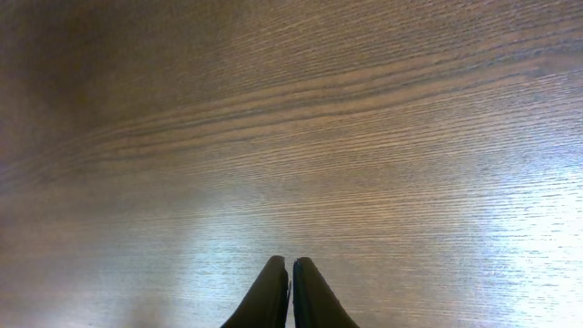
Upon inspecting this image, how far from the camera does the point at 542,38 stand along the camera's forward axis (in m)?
0.165

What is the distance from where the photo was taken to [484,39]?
174mm

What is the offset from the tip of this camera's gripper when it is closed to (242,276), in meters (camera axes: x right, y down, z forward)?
(-0.047, 0.081, 0.205)

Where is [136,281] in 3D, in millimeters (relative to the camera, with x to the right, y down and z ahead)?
(-190, 148, 364)

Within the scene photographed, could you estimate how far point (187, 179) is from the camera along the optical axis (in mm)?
284

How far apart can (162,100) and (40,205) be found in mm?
265

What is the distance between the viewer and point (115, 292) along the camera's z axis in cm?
38.7

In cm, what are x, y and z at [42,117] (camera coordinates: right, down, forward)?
(-27.4, -5.0, 32.5)

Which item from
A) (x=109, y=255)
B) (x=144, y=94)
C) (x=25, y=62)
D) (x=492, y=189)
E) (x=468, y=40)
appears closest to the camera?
(x=468, y=40)

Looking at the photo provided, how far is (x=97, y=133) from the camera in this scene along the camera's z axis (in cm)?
30.4

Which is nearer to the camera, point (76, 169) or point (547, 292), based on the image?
point (547, 292)

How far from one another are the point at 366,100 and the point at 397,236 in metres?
0.108

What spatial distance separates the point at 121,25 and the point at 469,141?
0.953 feet

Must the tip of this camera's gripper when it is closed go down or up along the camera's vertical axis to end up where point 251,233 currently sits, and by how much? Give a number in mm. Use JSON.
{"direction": "down", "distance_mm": 32}

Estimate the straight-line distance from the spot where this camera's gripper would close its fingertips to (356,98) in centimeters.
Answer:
14.7

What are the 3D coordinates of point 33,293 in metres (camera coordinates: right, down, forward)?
(-0.405, 0.207, 0.464)

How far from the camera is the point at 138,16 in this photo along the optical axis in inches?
9.67

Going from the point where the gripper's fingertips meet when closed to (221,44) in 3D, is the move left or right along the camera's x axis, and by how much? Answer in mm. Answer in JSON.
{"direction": "left", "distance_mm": 52}

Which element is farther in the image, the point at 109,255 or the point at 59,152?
the point at 109,255

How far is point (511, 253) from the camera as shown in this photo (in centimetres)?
20.7

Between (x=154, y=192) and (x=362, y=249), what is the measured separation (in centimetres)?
21.2

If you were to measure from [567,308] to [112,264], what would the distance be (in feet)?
1.473

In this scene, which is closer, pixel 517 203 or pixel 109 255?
pixel 517 203

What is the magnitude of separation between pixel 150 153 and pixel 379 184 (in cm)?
21.5

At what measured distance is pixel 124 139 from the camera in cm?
29.5

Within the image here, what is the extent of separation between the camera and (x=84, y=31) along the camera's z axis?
0.882 feet

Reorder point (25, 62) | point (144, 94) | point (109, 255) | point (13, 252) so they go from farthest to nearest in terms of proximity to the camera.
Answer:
point (13, 252), point (109, 255), point (25, 62), point (144, 94)
